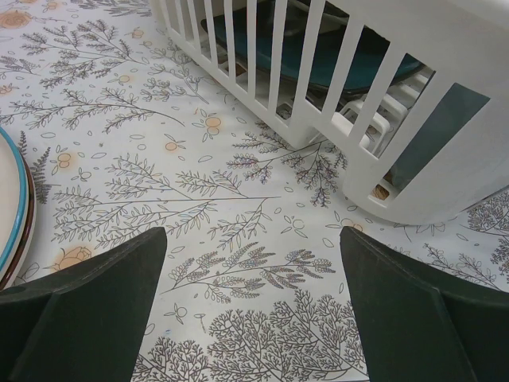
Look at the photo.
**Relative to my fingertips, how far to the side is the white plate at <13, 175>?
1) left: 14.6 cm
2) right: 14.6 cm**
1

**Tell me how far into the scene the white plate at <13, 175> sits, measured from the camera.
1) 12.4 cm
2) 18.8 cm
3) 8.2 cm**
2

